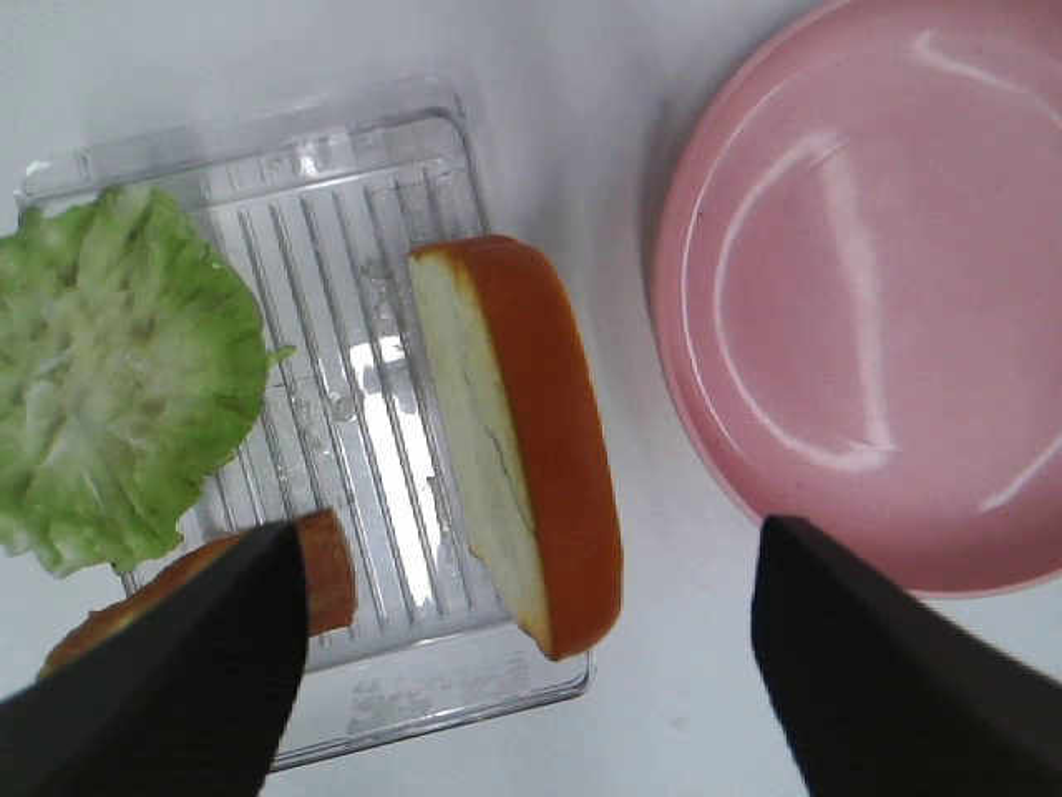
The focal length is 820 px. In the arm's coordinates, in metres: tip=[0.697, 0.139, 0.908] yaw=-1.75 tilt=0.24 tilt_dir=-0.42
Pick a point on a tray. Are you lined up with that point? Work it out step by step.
Tray: pixel (316, 195)
Where the gripper would land: (509, 486)
Offset right in the picture: about -0.062 m
Offset up in the picture: about 0.067 m
Picture right, in the arm's axes = (cos(yaw), sin(yaw)) = (cos(-1.75), sin(-1.75)) = (-0.178, -0.984)
Picture up, in the arm's axes = (-sin(yaw), cos(yaw)) = (0.984, -0.178)
Move = offset right * picture right + offset up * picture up = -0.062 * (-0.178, -0.984) + 0.067 * (0.984, -0.178) = (0.077, 0.049) m
New position = tip + move = (0.697, 0.139) + (0.077, 0.049) = (0.774, 0.188) m
Distance to move = sqrt(0.077^2 + 0.049^2) = 0.091 m
Lined up (within 0.02 m)? 0.091 >= 0.02, so no
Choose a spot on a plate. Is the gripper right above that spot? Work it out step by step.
Plate: pixel (857, 269)
Where the gripper would land: (509, 486)
Offset right in the picture: about 0.133 m
Offset up in the picture: about 0.044 m
Picture right, in the arm's axes = (cos(yaw), sin(yaw)) = (cos(-1.75), sin(-1.75)) = (-0.178, -0.984)
Picture up, in the arm's axes = (-sin(yaw), cos(yaw)) = (0.984, -0.178)
Move = offset right * picture right + offset up * picture up = 0.133 * (-0.178, -0.984) + 0.044 * (0.984, -0.178) = (0.020, -0.139) m
New position = tip + move = (0.697, 0.139) + (0.020, -0.139) = (0.717, 0.000) m
Distance to move = sqrt(0.020^2 + (-0.139)^2) = 0.140 m
Lined up (within 0.02 m)? 0.140 >= 0.02, so no
